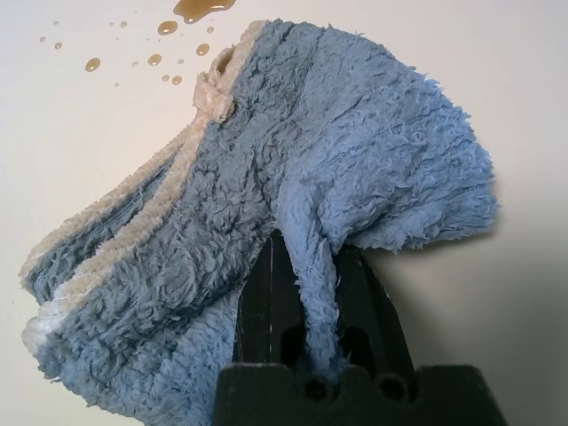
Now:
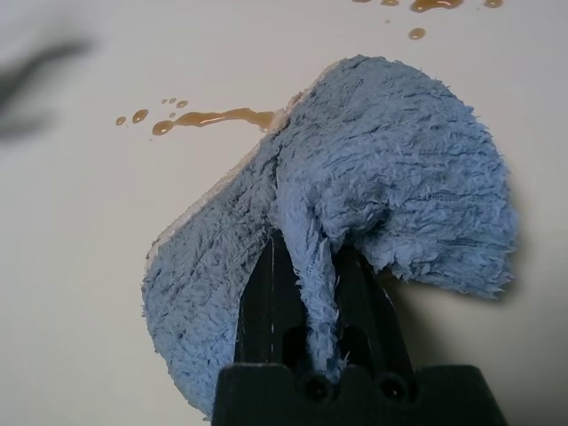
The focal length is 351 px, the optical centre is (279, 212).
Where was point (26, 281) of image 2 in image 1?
out of view
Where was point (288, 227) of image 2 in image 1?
moved
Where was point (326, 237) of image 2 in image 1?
moved
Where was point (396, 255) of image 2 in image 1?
moved
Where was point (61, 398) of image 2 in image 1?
out of view
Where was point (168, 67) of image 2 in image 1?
out of view
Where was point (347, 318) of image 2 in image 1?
on the gripper
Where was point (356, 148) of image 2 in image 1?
moved
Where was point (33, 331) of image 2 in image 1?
out of view
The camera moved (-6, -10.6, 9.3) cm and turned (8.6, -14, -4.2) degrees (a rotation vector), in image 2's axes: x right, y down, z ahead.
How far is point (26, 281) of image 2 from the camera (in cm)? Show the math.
Same point in image 1: out of view, so can't triangulate
Depth by eye: about 19.0 cm
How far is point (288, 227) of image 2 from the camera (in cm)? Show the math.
Same point in image 1: it moved, so can't triangulate
Depth by eye: about 9.8 cm
